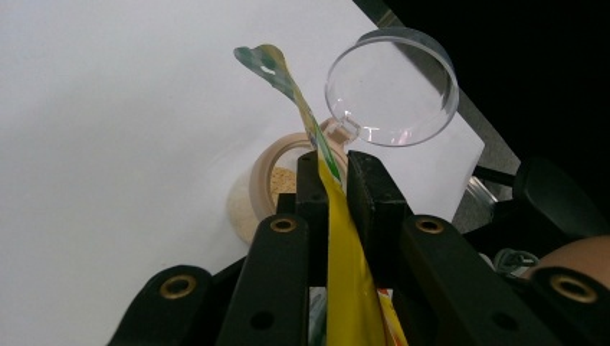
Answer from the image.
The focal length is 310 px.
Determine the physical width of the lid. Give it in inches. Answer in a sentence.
The breadth of the lid is about 3.1 inches.

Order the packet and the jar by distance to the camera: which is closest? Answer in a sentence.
In the depth comparison of the packet and the jar, the closer one is the packet.

